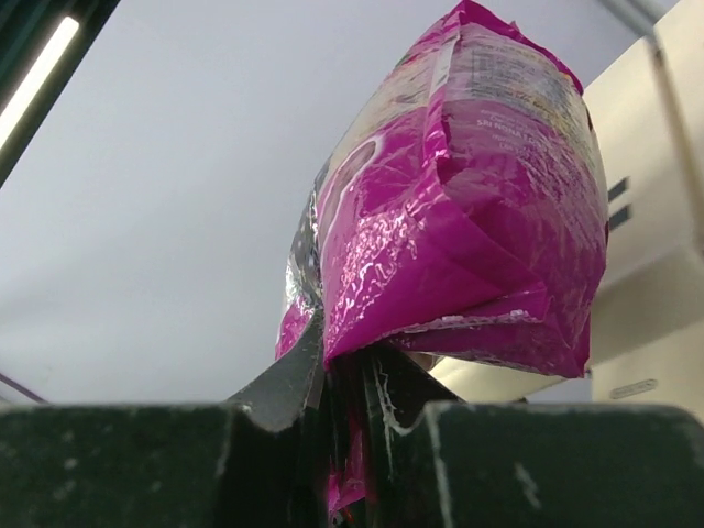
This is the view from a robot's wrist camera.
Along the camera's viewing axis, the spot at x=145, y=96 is 65.4 cm out.
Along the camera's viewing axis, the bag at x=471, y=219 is 8.6 cm out.
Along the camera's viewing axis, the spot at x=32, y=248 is 68.8 cm out.
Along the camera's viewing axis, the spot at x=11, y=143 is 219.6 cm out.
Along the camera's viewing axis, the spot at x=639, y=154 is 22.8 cm out.
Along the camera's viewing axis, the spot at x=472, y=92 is 11.3 cm out.
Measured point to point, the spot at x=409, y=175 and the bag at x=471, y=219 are 1.8 cm apart.
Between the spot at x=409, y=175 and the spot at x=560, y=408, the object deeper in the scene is the spot at x=409, y=175.
